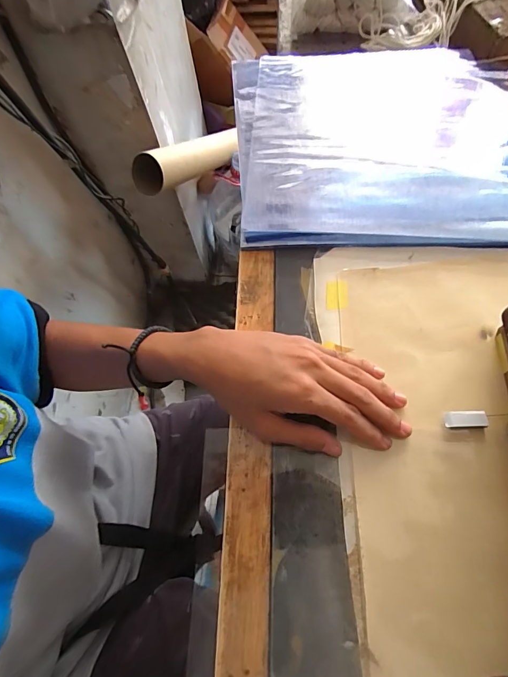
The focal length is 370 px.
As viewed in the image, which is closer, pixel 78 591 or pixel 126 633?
pixel 78 591

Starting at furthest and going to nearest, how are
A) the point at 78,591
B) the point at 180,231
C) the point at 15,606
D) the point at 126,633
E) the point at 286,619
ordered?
the point at 180,231
the point at 126,633
the point at 78,591
the point at 15,606
the point at 286,619

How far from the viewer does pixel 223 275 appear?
1400mm

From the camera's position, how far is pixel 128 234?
1133 millimetres

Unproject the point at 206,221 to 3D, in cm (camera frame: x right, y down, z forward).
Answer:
(-16.2, -41.8, 133.8)

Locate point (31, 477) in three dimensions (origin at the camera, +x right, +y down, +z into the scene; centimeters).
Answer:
(-18.2, 11.4, 32.6)

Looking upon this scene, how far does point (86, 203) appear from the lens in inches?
36.30

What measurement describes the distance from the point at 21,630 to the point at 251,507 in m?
0.213

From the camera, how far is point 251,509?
0.287 meters

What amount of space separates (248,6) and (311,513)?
1.603 m

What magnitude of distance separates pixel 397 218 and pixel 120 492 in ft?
1.516

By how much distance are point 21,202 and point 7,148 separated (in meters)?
0.092

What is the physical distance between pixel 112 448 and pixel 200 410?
0.455 ft

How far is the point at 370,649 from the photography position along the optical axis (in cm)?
24.4

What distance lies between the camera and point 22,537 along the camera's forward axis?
0.975 feet

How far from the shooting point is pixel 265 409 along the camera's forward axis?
0.902 ft

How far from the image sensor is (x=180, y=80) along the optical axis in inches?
38.67

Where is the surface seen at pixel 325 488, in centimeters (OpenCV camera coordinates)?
(5.5, 11.3, 28.2)

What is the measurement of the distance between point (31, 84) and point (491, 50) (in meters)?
0.785

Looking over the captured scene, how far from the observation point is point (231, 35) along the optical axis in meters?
1.162

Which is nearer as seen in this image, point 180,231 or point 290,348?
point 290,348

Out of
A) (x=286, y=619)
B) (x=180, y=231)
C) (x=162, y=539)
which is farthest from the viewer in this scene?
(x=180, y=231)

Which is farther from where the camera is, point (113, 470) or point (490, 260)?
point (113, 470)
